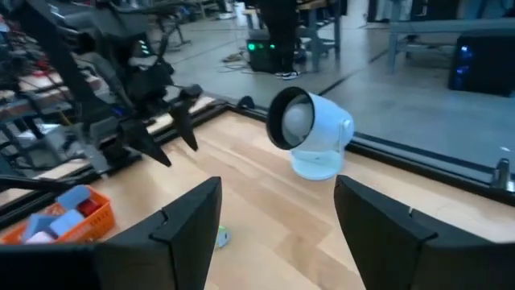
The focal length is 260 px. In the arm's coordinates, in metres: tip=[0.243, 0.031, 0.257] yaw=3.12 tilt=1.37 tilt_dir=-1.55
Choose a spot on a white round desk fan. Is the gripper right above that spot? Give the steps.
White round desk fan: pixel (310, 125)
Going straight down, the gripper lands: below the picture
Gap right in the picture ~ 0.051 m
Gap up in the picture ~ 0.315 m
Picture right, in the arm's axes = (cos(yaw), sin(yaw)) = (cos(3.12), sin(3.12)) = (-1.000, 0.022)
Picture up, in the arm's axes = (-sin(yaw), cos(yaw)) = (-0.022, -1.000)
Move = gap right * picture right + gap up * picture up = 0.051 * (-1.000, 0.022) + 0.315 * (-0.022, -1.000) = (-0.058, -0.314) m
New position = tip + move = (0.243, 0.031) + (-0.058, -0.314) = (0.185, -0.283) m
Length of the move = sqrt((-0.058)**2 + (-0.314)**2) = 0.319 m
Lined up (within 0.02 m)? 0.319 >= 0.02, so no
